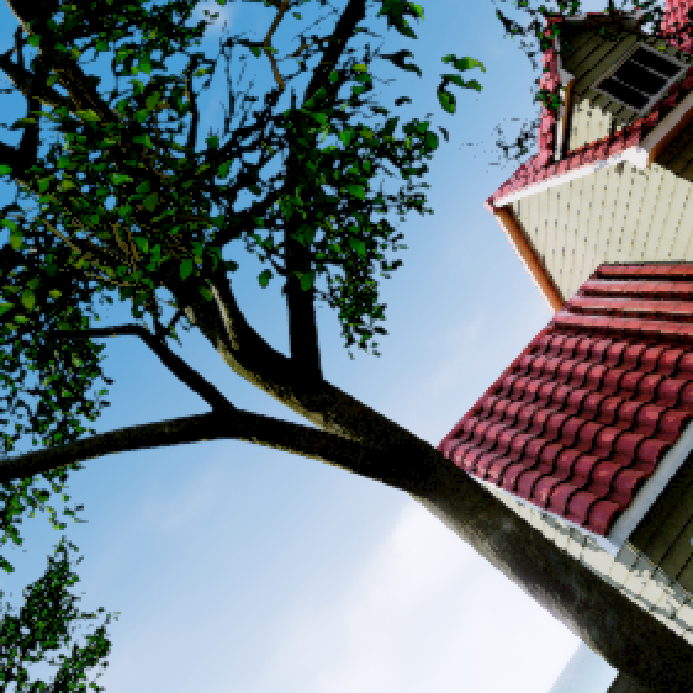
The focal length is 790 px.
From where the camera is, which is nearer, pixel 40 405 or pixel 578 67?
pixel 40 405

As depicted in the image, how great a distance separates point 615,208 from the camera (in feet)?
46.8

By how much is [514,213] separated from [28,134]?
420 inches

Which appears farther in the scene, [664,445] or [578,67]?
[578,67]

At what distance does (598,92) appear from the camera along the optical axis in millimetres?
13243

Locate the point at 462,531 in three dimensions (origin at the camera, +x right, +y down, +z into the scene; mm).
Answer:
(1245, 1826, 8667)

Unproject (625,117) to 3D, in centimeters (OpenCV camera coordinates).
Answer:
(489, -396, 1291)

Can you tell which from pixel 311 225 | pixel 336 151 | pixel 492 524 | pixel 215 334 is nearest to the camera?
pixel 336 151

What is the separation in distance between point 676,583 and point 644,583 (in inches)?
39.7

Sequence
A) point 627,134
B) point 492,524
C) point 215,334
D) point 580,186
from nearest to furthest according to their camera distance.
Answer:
point 492,524, point 215,334, point 627,134, point 580,186

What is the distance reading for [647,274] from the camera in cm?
1450

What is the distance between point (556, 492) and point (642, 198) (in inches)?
213

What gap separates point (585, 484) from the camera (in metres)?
11.5

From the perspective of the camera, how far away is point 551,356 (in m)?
14.8

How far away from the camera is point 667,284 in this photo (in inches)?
539

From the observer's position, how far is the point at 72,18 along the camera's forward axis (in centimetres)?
461

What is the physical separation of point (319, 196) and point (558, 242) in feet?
39.9

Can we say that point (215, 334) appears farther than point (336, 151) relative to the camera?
Yes

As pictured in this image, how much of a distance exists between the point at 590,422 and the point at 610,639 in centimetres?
503

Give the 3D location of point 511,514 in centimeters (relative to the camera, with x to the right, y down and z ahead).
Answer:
(175, 166, 859)

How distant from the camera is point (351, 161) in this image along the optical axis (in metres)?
5.44

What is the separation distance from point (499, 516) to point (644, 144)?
6854 millimetres

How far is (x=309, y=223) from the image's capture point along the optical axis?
5793 mm
